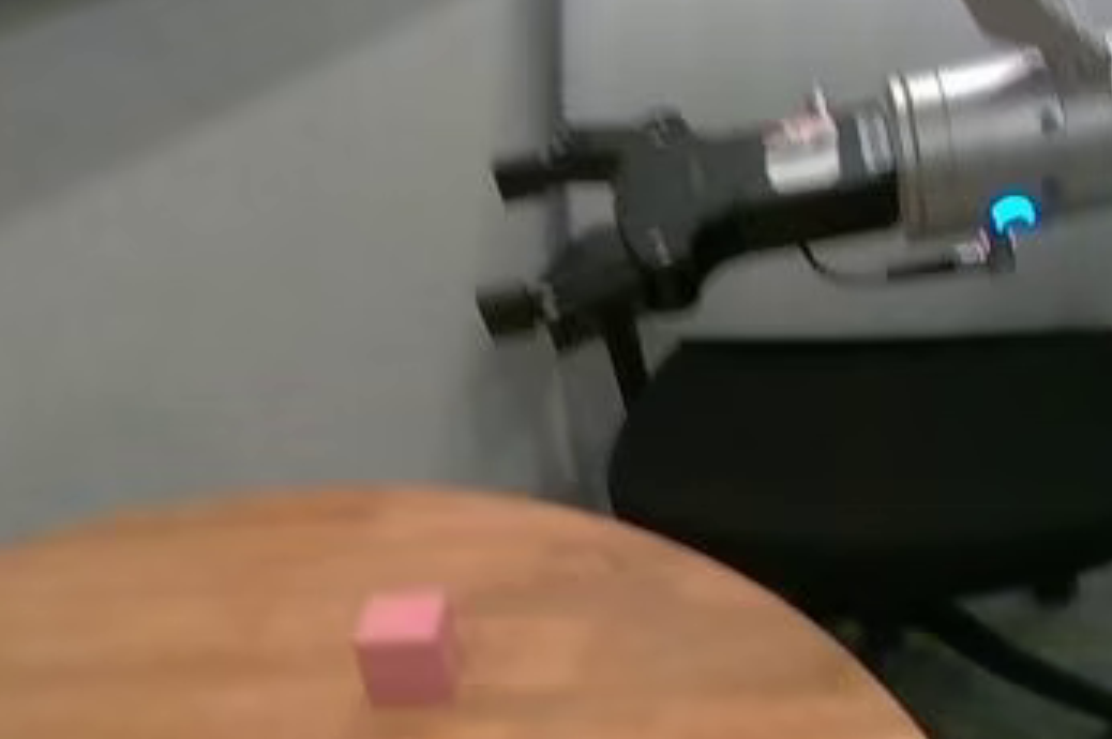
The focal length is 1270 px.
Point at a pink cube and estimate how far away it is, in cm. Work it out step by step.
Pixel: (403, 628)
Opposite edges: (399, 594), (411, 705)
Size in the image = √((411 - 399)² + (705 - 594)²) = 112 px
True size ≈ 4.1 cm
Distance = focal length × true size / size in the image = 1270 × 4.1 / 112 = 46.5 cm
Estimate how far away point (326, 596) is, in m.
0.537
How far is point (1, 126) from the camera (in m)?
0.734
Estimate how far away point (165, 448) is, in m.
0.886
